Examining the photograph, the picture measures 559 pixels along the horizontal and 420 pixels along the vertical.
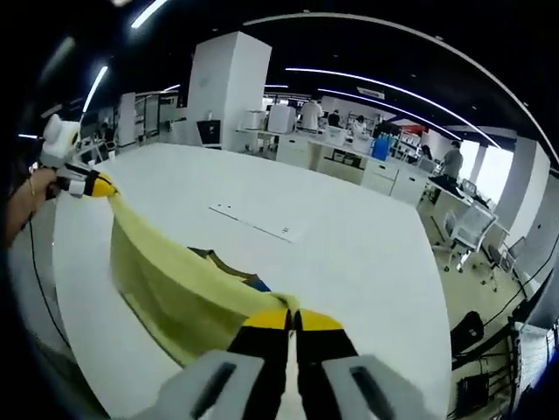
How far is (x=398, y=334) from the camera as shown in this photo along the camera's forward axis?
26.3 centimetres

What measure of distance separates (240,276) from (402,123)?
6.97 meters

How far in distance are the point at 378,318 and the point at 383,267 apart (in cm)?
16.2

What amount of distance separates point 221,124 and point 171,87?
174.22 inches

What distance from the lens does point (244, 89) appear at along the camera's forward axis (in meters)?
2.37

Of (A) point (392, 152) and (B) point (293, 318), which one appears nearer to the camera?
(B) point (293, 318)

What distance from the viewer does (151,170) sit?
77.5 centimetres

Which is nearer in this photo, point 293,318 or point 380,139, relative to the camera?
point 293,318

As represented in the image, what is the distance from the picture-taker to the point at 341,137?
2010 mm

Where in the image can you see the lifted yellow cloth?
[170, 293]

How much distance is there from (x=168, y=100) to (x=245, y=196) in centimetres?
652.6

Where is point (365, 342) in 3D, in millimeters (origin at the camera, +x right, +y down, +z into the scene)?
(134, 209, 254)

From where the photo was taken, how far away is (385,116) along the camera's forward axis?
4.95 meters

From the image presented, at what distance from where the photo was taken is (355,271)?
40.1 centimetres

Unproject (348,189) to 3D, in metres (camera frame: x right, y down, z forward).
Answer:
(0.288, -0.163, 0.842)

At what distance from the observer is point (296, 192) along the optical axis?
72.1 cm

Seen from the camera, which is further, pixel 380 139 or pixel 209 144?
pixel 209 144

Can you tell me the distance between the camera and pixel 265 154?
2.98 m
